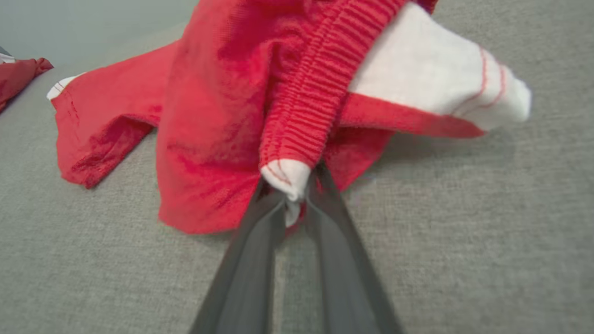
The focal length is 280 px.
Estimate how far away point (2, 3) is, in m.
0.68
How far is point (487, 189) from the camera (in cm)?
9.6
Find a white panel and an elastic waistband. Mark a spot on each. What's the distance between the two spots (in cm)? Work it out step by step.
White panel: at (433, 76), depth ≈ 8.7 cm
Elastic waistband: at (314, 64), depth ≈ 8.8 cm
Difference across the image ≈ 3.8 cm
Depth difference = 8.8 − 8.7 = 0.1 cm
Total distance = √(difference across the image² + depth difference²) = √(3.8² + 0.1²) = 3.8 cm
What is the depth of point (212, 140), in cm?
9.8
